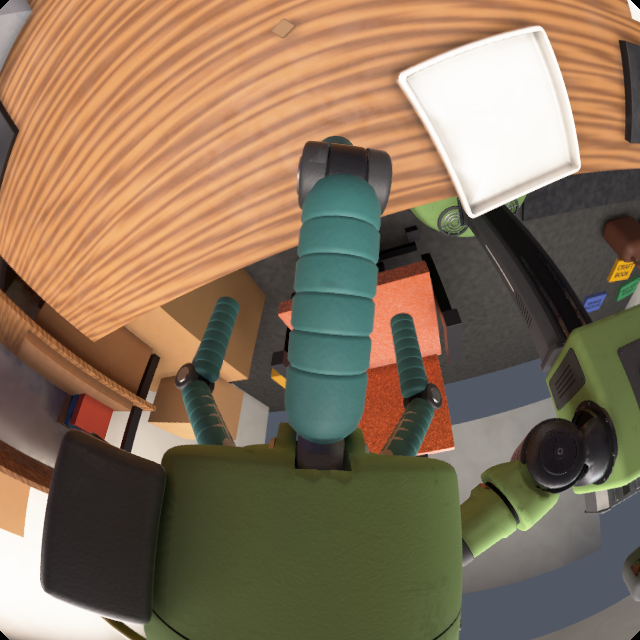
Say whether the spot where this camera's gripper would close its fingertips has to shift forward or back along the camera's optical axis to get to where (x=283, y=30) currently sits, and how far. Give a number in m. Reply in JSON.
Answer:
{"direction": "forward", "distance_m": 0.034}

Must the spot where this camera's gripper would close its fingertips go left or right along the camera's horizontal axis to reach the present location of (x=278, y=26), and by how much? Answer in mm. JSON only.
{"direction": "left", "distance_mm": 44}

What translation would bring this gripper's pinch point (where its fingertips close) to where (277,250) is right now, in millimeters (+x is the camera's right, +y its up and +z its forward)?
(-68, 86, 286)

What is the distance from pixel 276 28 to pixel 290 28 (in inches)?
0.59

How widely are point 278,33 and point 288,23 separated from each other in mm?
16

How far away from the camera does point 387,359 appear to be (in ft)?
3.848

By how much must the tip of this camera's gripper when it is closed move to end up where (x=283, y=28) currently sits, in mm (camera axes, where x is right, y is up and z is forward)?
(-39, 283, 32)

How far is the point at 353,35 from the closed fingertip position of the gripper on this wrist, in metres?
0.288

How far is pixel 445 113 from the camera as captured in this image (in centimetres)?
23.0

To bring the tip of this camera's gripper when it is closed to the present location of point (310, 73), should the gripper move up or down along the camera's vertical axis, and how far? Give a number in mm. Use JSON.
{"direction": "up", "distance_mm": 251}

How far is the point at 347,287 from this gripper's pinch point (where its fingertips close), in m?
0.093

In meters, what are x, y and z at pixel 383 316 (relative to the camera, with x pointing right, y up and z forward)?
(0.228, 0.013, 0.946)

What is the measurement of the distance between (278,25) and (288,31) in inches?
0.54

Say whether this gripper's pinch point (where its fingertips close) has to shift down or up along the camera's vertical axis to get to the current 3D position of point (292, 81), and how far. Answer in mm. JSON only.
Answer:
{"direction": "up", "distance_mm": 246}

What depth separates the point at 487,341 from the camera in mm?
1866

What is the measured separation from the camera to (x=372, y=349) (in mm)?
1113

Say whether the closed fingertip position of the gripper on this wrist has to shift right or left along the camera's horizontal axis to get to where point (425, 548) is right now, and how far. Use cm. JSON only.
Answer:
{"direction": "right", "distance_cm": 1.7}

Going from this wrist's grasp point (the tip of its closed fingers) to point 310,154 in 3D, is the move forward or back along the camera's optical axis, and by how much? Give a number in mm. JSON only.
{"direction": "back", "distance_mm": 89}

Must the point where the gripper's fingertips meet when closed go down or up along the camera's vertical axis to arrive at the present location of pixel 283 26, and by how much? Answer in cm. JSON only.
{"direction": "up", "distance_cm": 28.5}

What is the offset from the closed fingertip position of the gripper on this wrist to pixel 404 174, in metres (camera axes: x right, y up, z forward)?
(0.111, 0.167, 0.178)
